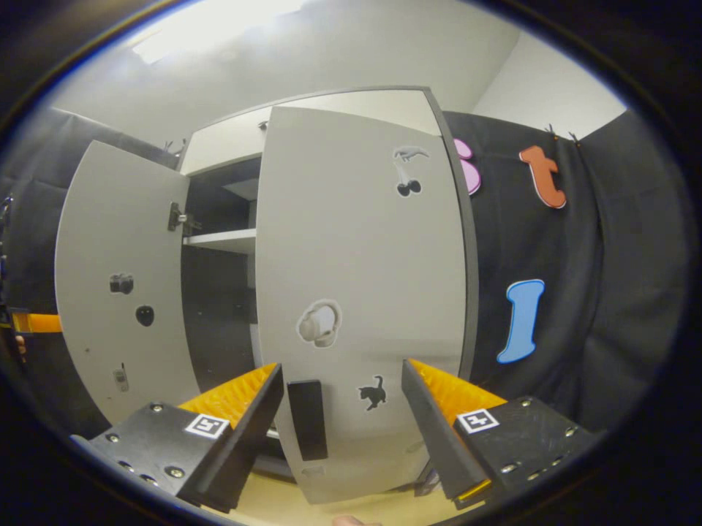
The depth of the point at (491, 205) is 59.1 centimetres.
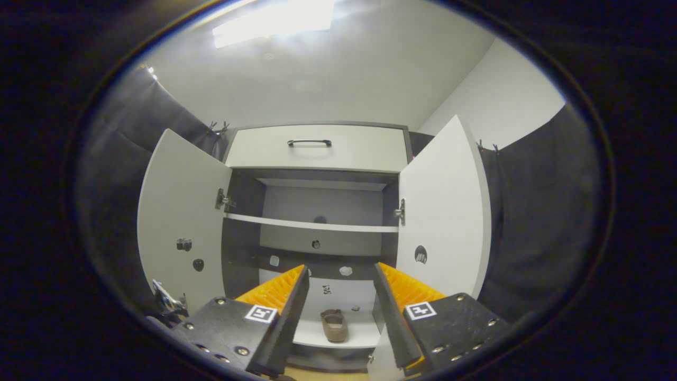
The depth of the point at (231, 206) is 44.1 centimetres.
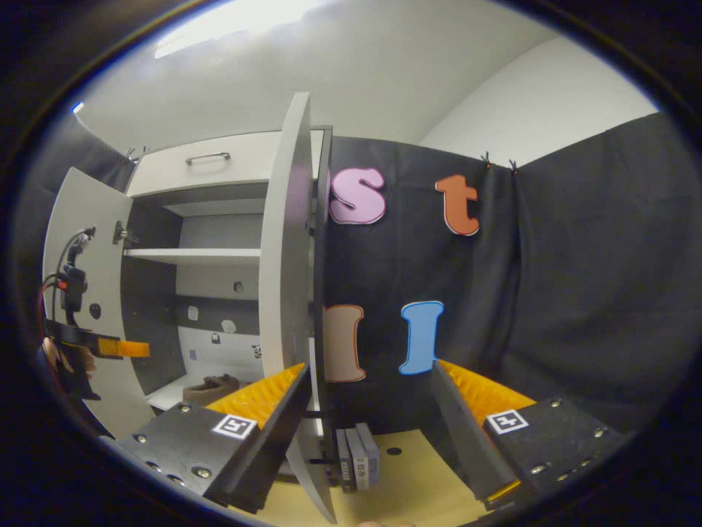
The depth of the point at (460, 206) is 78.1 centimetres.
